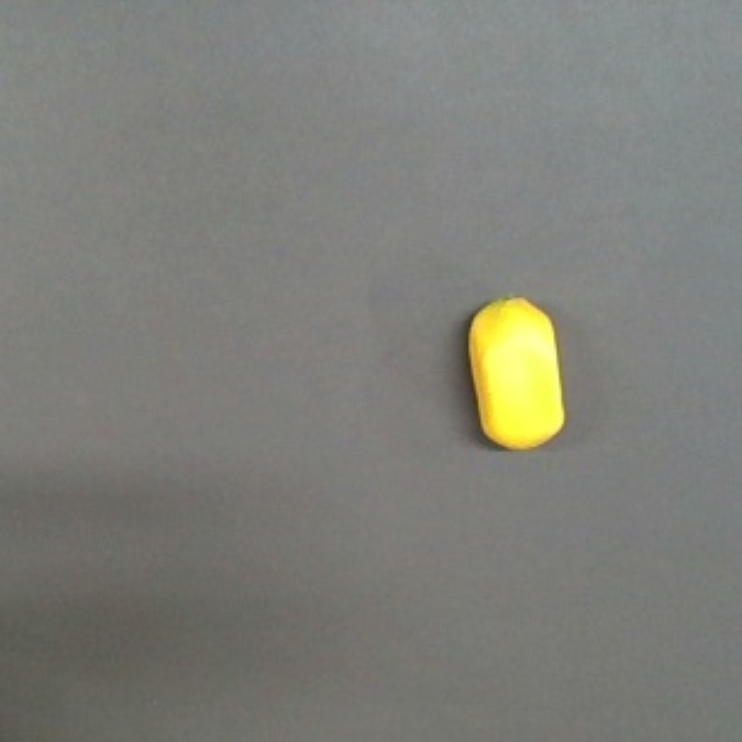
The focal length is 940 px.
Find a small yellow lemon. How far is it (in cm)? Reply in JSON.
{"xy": [516, 372], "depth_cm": 48.7}
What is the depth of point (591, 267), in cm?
50.8
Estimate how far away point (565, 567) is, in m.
0.563
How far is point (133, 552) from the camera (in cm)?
58.5
